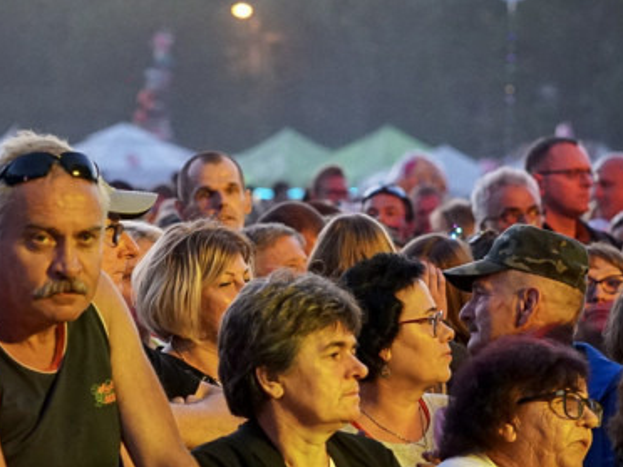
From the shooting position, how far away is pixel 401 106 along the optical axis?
71124 mm

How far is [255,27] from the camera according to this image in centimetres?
7476

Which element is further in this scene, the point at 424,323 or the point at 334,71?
the point at 334,71

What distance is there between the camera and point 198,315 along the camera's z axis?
545cm

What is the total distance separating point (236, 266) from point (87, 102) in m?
69.8

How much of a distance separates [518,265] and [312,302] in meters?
1.74

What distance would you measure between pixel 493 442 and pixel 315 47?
70.6 metres

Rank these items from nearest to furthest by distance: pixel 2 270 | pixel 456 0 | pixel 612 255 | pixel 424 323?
pixel 2 270, pixel 424 323, pixel 612 255, pixel 456 0

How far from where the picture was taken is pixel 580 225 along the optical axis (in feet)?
34.8

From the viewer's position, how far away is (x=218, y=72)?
7474cm

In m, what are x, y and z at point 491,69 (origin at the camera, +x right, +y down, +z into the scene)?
(6.26, -5.71, 67.43)

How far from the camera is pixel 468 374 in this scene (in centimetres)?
469

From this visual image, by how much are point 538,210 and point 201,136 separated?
65.5m

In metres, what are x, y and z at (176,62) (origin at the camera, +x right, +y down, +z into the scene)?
(-5.31, -6.71, 75.10)

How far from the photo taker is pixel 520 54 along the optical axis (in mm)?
65298

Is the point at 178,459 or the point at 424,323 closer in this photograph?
the point at 178,459

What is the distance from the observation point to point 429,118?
70.3m

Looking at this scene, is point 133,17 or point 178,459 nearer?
point 178,459

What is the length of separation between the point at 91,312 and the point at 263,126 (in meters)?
69.9

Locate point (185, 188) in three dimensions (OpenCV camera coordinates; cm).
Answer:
(-64, -23, 957)

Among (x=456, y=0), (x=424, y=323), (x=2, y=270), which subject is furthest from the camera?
(x=456, y=0)

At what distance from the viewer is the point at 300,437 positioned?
4.36m

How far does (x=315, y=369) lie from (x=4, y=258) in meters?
0.82
